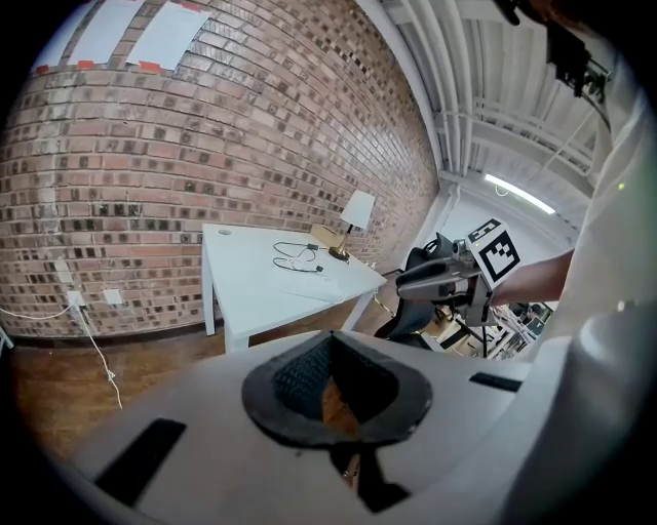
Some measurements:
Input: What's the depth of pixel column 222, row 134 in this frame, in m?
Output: Roughly 0.45 meters
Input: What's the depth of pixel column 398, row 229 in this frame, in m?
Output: Roughly 2.35 meters
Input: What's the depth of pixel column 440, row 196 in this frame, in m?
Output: Roughly 3.04 meters
